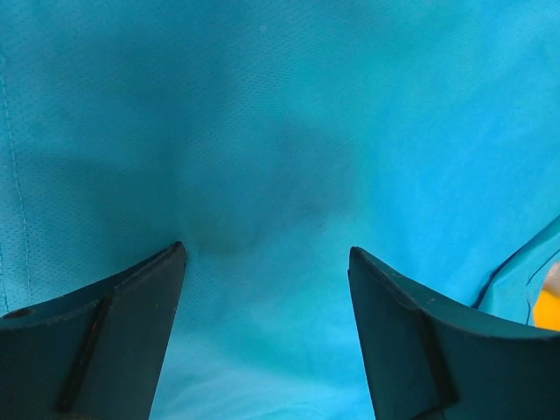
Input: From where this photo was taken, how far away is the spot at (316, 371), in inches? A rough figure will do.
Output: 10
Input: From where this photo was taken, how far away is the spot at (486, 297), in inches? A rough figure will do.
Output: 12
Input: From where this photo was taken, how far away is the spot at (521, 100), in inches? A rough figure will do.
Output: 8
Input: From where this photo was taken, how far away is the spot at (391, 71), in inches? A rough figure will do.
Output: 6
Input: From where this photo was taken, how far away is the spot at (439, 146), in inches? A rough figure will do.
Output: 7
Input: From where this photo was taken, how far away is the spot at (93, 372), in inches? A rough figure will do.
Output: 3
